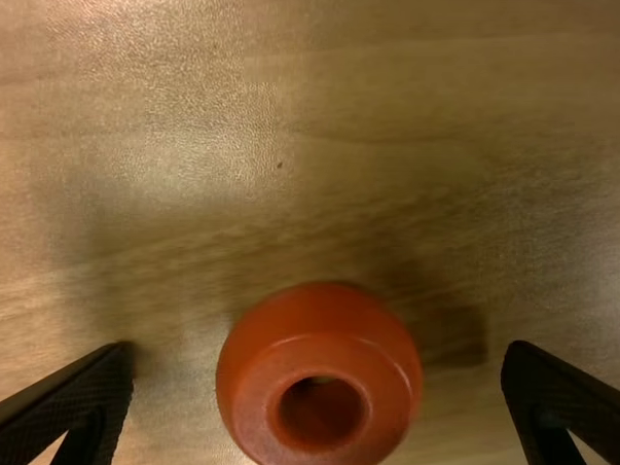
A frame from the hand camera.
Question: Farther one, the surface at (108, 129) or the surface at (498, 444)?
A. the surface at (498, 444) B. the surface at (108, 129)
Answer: A

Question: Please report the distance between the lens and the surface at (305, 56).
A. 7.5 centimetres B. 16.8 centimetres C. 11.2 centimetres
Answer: A

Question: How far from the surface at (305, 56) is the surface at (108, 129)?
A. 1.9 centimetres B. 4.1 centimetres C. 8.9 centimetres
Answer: B

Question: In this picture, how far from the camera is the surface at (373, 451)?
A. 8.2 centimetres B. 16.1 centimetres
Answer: A

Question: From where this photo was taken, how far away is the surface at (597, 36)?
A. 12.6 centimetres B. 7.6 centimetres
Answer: B

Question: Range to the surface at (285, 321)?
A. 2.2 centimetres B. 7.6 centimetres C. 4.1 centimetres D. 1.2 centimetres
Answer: B

